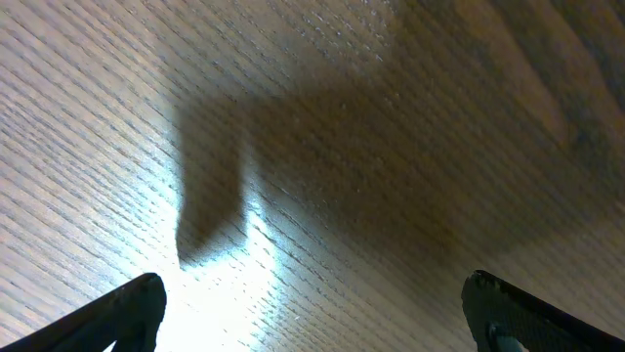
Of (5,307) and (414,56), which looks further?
(5,307)

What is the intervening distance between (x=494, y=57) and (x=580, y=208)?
5.6 centimetres

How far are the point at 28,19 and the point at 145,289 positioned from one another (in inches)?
3.13

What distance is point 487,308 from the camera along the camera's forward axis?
83mm

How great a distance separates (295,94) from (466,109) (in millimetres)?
48

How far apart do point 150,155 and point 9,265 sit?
0.07 metres

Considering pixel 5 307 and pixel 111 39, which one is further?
pixel 5 307

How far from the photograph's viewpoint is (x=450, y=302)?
0.11 metres

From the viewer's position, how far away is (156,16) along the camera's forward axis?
84 mm

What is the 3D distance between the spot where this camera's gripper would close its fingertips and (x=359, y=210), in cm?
2.8

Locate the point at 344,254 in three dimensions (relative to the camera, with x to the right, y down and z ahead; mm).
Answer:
(10, 26, 104)

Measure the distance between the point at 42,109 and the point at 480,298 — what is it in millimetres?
137

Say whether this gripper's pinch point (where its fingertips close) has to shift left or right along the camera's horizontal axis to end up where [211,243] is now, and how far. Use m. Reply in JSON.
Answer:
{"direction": "left", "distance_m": 0.033}

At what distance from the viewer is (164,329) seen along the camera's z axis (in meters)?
0.12

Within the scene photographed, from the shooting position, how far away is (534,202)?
97 mm

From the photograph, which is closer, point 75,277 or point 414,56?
point 414,56

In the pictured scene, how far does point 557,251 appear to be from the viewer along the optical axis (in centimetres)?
10.2

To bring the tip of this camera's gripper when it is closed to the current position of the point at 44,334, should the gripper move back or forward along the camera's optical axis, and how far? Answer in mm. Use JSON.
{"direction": "back", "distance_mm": 37}

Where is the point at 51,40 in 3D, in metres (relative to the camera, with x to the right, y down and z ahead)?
(-0.073, -0.037, 0.086)

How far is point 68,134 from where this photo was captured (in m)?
0.09

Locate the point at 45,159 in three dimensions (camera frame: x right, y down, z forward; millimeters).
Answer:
(-84, -5, 97)

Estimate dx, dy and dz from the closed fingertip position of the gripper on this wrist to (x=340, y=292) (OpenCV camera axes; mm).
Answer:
(10, 6, 14)

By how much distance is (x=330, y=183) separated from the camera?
0.318 feet

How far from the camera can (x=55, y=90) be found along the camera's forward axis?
91 millimetres
